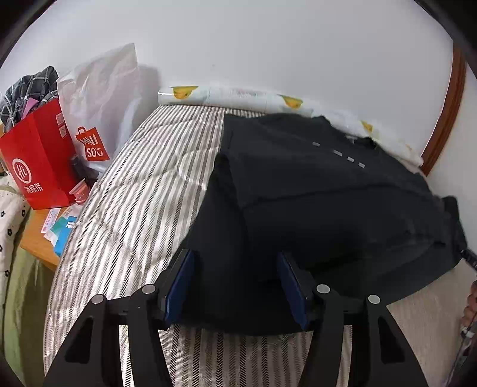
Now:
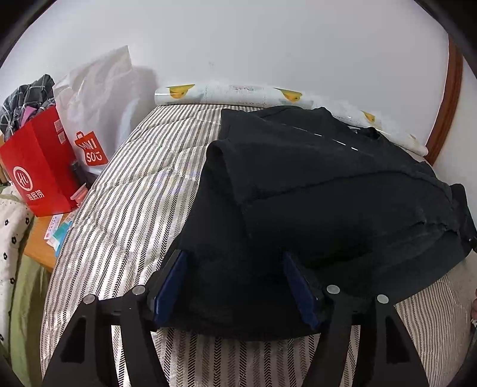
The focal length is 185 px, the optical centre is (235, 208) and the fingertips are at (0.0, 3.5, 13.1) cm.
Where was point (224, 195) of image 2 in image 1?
[228, 200]
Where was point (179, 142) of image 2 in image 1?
[183, 145]
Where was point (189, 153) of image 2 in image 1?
[193, 156]
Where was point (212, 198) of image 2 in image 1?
[216, 202]
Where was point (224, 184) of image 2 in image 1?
[228, 189]
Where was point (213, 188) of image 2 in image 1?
[218, 193]
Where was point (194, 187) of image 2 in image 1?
[198, 191]
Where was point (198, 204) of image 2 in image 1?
[203, 208]
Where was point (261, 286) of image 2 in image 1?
[260, 287]
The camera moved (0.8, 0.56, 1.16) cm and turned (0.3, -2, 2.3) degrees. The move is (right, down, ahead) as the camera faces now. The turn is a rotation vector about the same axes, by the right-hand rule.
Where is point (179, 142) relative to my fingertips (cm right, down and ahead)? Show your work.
Same point in image 1: (183, 145)
Lens distortion: small
Without the rotation = (183, 145) rotated by (-0.3, 2, -2.3) degrees = (188, 149)
Parallax in x = 188 - 179 = 9 px, too small to triangulate
Depth by eye ≈ 23.3 cm
Right of the camera ≈ -7.6 cm
Down from the camera ≈ -8.9 cm
Offset = (right, down, depth) - fingertips = (-7.6, -8.9, 23.3) - (0.0, 3.5, 13.1) = (-7.6, -12.4, 10.2) cm
Would closing now pinch that exact spot? no
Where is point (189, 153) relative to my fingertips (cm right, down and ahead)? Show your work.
Same point in image 1: (193, 156)
Lens distortion: small
Without the rotation = (193, 156) rotated by (-0.3, 2, -2.3) degrees = (198, 159)
Parallax in x = 198 - 189 = 9 px, too small to triangulate
Depth by eye ≈ 21.7 cm
Right of the camera ≈ -5.7 cm
Down from the camera ≈ -6.8 cm
Offset = (right, down, depth) - fingertips = (-5.7, -6.8, 21.7) - (0.0, 3.5, 13.1) = (-5.7, -10.3, 8.6) cm
Would closing now pinch that exact spot? no
